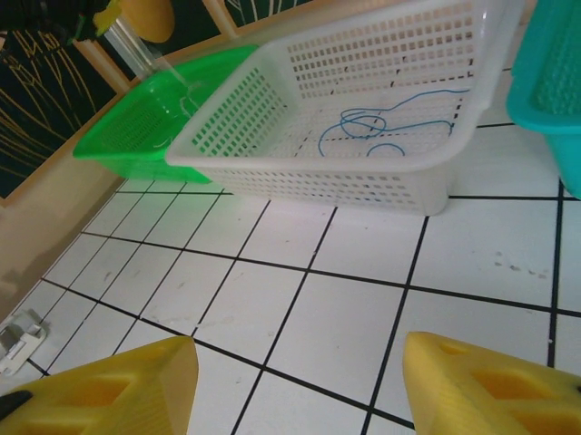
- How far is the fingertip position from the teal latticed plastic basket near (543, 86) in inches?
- roughly 10.4 inches
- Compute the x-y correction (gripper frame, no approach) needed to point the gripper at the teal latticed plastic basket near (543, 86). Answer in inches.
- 6.8 inches right; 1.8 inches up
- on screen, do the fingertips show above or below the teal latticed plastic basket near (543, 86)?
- below
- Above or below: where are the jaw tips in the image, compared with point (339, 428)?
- above
